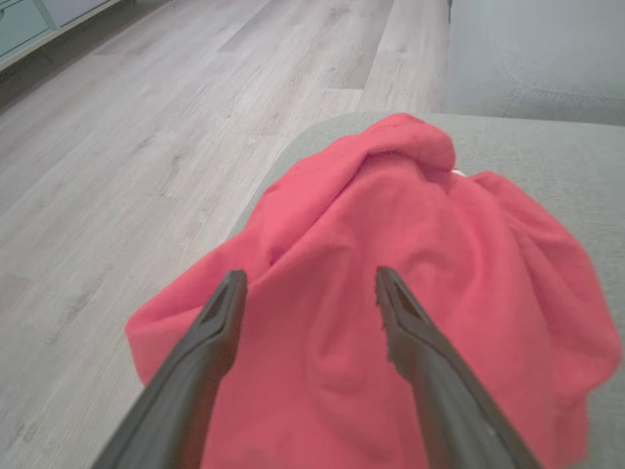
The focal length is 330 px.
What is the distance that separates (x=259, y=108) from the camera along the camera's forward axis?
114.7 cm

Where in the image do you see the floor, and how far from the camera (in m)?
(83,163), 1.043 m

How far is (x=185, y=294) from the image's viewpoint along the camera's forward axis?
14.2 centimetres

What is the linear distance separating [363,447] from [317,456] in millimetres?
19

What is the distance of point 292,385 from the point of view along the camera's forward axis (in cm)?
12.4

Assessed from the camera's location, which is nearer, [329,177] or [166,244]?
[329,177]

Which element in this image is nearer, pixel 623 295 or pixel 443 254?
pixel 443 254

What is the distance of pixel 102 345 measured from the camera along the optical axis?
24.48 inches

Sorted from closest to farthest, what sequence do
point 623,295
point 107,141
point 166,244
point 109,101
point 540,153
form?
point 623,295 → point 540,153 → point 166,244 → point 107,141 → point 109,101

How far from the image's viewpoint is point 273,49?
1468 millimetres

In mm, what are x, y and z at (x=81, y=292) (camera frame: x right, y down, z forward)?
(-520, 130, 710)

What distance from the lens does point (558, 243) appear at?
0.138 metres

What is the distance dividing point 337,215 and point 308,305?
3.5 cm

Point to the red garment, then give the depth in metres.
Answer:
(417, 275), 0.119 metres

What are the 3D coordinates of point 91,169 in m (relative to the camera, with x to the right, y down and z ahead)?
(-0.700, -0.207, 1.019)

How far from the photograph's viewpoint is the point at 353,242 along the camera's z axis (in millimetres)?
118

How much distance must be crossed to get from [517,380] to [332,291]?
0.064 m

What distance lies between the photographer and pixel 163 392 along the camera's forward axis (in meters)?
0.063

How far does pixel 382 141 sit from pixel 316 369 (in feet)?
0.300
